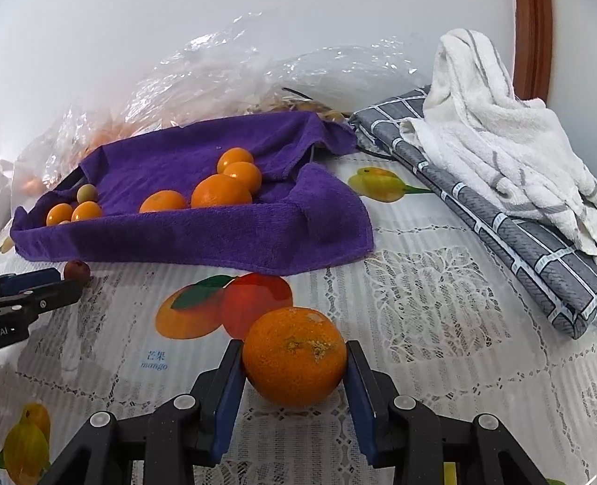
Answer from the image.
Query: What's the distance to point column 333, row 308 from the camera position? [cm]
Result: 15.2 cm
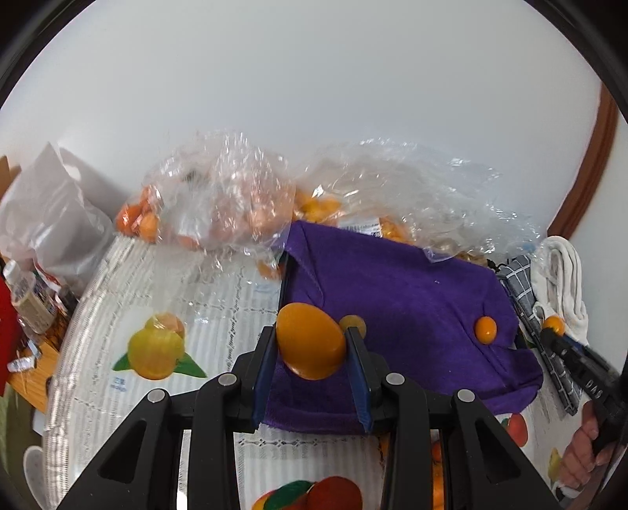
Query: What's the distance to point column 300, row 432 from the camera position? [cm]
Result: 15.2 cm
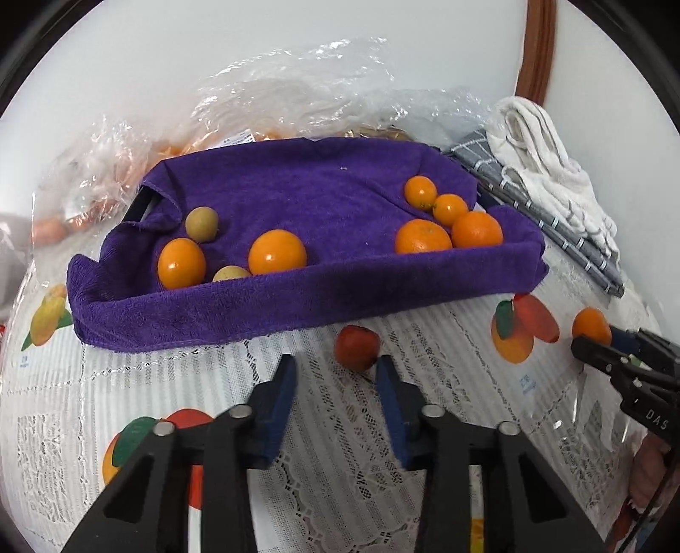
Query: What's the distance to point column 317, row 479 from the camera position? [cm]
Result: 9.5 cm
